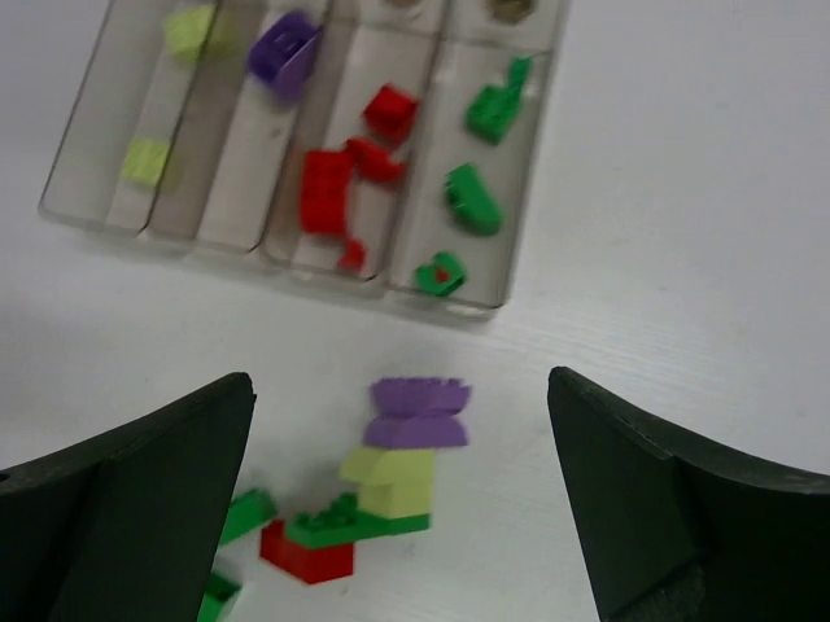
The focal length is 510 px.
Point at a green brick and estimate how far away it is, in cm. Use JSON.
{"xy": [252, 511], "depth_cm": 32.8}
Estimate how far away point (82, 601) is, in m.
0.075
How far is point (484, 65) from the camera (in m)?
0.404
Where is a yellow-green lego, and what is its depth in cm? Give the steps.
Pixel: (370, 465)
Opposite edges: (341, 464), (433, 469)
Size in pixels = sqrt((433 - 341)^2 + (469 - 464)^2) = 92 px
Real size ≈ 5.5 cm
Distance = focal length * real size / size in pixels = 510 * 5.5 / 92 = 30.5 cm
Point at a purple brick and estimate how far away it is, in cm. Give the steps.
Pixel: (280, 58)
Opposite edges: (266, 83), (315, 26)
Size in pixels = sqrt((315 - 266)^2 + (83 - 26)^2) = 75 px
Real size ≈ 5.4 cm
Distance = focal length * real size / size in pixels = 510 * 5.4 / 75 = 36.7 cm
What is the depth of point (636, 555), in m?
0.091
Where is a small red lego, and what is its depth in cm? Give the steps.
Pixel: (327, 169)
Opposite edges: (321, 233), (330, 151)
Size in pixels = sqrt((330 - 321)^2 + (233 - 151)^2) = 82 px
Real size ≈ 5.8 cm
Distance = focal length * real size / size in pixels = 510 * 5.8 / 82 = 36.1 cm
